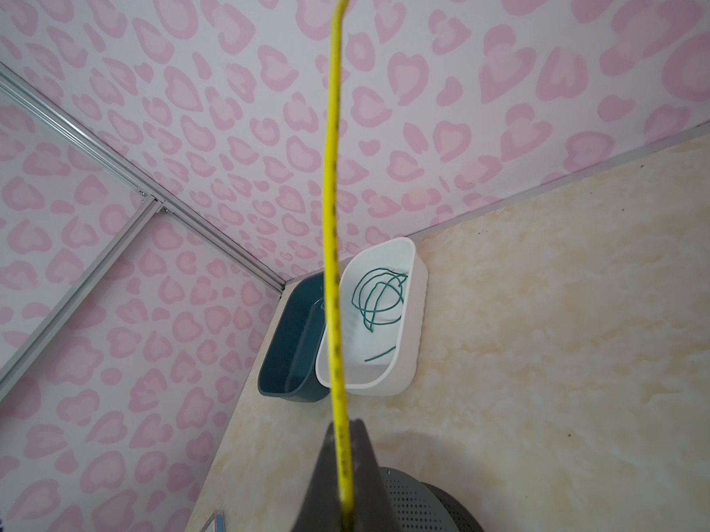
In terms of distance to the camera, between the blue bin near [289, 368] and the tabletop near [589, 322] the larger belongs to the blue bin.
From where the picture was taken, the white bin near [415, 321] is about 437 mm away.
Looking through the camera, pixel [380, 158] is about 524 mm away.
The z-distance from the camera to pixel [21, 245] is 556 mm.
